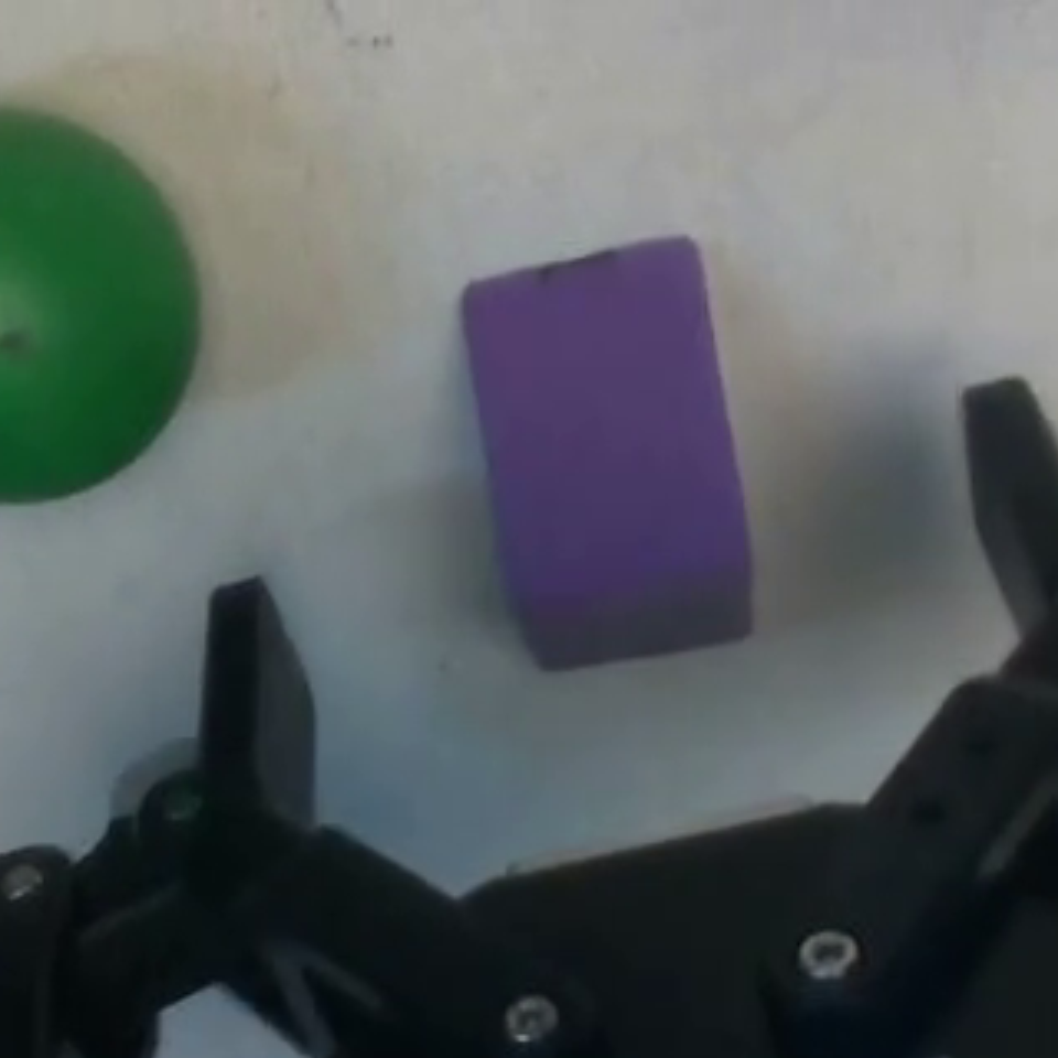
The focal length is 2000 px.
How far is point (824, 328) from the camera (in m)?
0.247
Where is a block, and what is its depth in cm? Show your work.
Location: (603, 447)
Edge pixels: (575, 259), (641, 657)
Size in pixels = √((641 − 575)² + (657 − 259)²) = 403 px
Real size ≈ 5.1 cm
Depth = focal length × real size ÷ size in pixels = 2000 × 5.1 ÷ 403 = 25.3 cm
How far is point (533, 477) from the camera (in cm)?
23.9
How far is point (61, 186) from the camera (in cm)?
21.4
